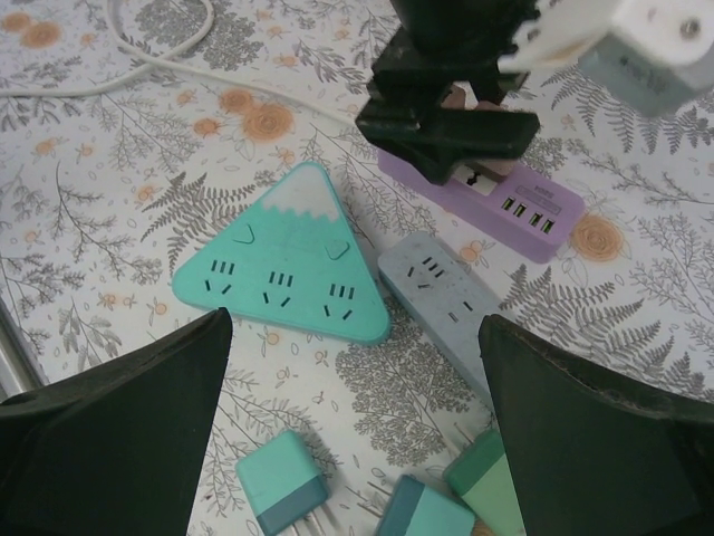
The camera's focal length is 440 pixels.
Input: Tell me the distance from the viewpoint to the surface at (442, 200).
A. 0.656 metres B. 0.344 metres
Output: B
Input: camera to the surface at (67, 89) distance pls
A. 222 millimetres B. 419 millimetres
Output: B
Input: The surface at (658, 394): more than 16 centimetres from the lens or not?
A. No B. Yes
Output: A
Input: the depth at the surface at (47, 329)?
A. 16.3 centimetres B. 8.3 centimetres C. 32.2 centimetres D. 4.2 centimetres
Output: C
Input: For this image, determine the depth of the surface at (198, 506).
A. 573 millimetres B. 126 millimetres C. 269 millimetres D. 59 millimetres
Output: C
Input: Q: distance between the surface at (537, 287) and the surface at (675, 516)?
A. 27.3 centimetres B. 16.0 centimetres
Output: A
